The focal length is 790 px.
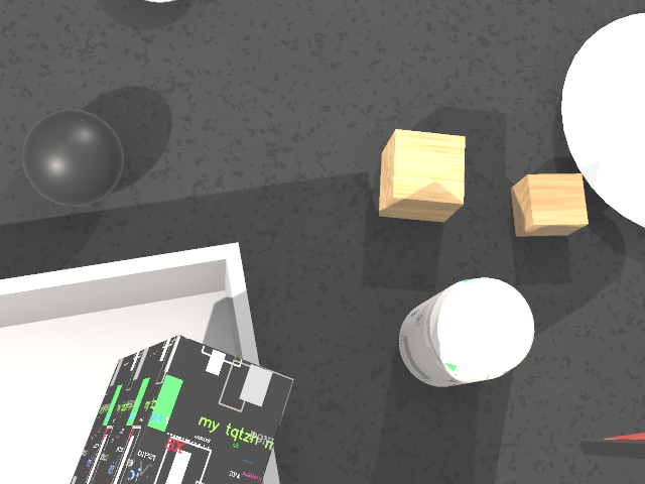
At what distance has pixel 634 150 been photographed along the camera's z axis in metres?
0.671

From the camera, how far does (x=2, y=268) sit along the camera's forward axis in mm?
587

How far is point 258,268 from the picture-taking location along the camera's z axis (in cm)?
61.1

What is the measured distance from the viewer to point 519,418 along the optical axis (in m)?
0.610

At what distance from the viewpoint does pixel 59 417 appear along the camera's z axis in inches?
22.28

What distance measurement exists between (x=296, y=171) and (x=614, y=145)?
27.1 cm

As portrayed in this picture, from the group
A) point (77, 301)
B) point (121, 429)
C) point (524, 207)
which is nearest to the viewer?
point (121, 429)

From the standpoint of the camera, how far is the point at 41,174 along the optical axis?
0.548 m

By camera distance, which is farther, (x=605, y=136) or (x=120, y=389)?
(x=605, y=136)

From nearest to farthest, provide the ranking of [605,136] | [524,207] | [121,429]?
[121,429]
[524,207]
[605,136]

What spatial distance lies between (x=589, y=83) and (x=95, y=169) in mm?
410

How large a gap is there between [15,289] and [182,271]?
0.099 m

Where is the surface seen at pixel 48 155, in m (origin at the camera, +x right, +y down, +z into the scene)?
(-0.188, -0.059, 0.542)

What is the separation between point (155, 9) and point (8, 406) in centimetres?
33.1

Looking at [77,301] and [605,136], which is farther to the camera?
[605,136]

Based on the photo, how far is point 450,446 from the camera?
59.9 cm

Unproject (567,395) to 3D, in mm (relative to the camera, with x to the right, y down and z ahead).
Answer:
(192, 120, 619)

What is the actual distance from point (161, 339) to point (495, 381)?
0.845 ft

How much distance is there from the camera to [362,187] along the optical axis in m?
0.637

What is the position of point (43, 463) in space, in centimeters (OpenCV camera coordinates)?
(-19.6, 15.6, 55.8)

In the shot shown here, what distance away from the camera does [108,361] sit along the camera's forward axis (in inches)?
22.79

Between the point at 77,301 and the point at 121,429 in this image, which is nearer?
the point at 121,429

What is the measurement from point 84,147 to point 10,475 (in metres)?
0.234
